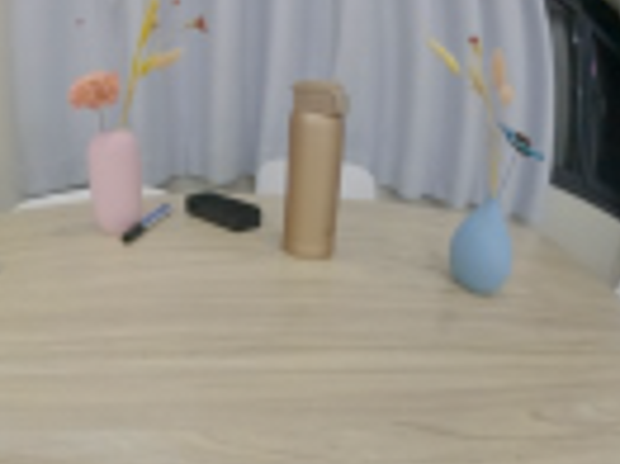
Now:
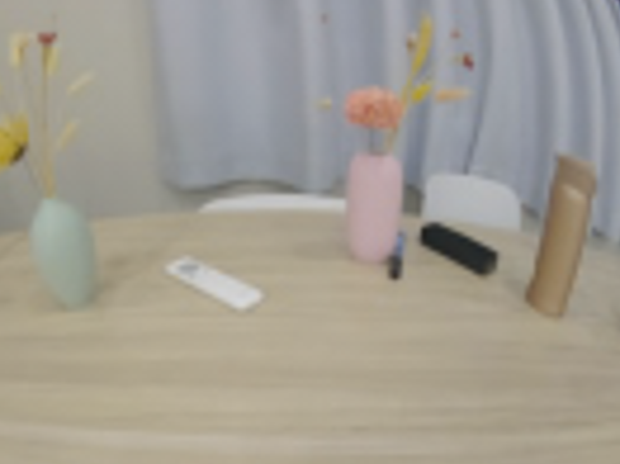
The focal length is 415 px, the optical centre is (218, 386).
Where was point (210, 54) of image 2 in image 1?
[56, 69]
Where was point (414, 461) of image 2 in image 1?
[25, 379]
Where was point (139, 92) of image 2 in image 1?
out of view
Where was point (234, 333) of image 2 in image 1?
out of view
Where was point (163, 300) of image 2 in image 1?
out of view
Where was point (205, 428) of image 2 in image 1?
out of view
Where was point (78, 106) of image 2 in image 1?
out of view
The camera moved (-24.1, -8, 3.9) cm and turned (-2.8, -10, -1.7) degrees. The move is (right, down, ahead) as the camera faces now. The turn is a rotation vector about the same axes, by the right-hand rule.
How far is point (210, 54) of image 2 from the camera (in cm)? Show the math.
In image 1: (56, 69)
Lens distortion: too large to triangulate
Depth ≈ 75.2 cm
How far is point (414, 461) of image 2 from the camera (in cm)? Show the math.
In image 1: (25, 379)
Lens distortion: too large to triangulate
Depth ≈ 28.0 cm
